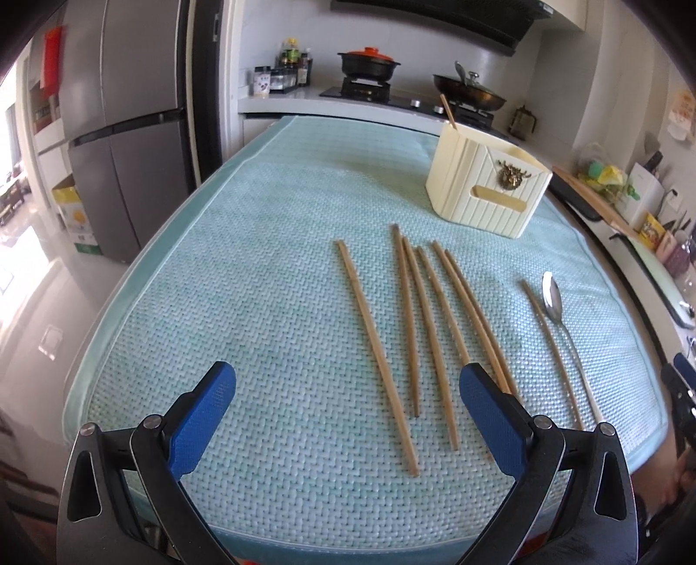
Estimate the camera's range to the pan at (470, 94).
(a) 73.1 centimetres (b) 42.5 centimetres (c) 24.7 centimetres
(a) 73.1 centimetres
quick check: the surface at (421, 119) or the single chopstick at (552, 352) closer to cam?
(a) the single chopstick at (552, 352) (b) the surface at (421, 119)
(a) the single chopstick at (552, 352)
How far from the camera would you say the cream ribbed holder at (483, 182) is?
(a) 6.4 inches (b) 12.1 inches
(b) 12.1 inches
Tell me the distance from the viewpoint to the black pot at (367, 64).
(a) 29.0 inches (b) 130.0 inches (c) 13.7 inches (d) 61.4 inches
(a) 29.0 inches
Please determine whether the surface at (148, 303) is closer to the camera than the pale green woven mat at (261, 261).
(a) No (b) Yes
(b) Yes
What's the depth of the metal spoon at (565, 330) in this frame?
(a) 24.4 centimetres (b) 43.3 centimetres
(a) 24.4 centimetres
